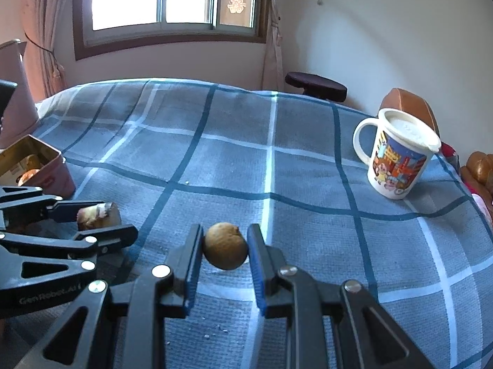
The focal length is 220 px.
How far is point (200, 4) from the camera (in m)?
1.321
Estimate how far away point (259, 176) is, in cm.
24.1
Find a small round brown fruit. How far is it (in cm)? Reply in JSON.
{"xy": [224, 246], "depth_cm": 10.7}
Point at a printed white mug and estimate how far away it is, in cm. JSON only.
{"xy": [405, 144], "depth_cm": 17.3}
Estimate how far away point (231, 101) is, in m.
0.326
